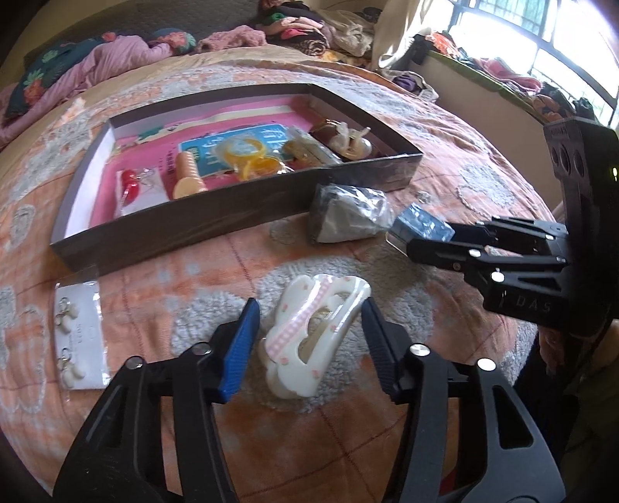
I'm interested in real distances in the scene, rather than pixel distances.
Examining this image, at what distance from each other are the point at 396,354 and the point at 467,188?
0.253 meters

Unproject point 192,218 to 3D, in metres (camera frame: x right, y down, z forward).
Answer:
(-0.067, -0.016, 0.126)

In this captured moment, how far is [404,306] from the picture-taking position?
14.3 centimetres

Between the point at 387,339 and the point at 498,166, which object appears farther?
the point at 498,166

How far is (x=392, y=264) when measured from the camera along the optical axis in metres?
0.163

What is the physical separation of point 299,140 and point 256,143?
0.123 ft

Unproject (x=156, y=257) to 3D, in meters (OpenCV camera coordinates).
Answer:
(-0.096, 0.007, 0.129)

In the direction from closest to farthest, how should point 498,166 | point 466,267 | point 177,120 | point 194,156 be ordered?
point 466,267
point 194,156
point 177,120
point 498,166

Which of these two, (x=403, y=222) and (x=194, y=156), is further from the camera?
(x=194, y=156)

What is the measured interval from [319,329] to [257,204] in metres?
0.083

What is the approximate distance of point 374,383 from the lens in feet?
0.357

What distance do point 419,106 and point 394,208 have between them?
42.5 centimetres

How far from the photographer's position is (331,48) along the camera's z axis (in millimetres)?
1223

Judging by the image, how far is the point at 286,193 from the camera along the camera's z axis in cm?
14.8

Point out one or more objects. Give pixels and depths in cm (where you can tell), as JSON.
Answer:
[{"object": "dark tray", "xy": [217, 217], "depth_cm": 13.5}, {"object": "earring card", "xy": [79, 337]}]

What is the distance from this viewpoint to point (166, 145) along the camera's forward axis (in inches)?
8.26

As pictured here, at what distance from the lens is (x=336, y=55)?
1239 mm

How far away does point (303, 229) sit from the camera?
0.541ft
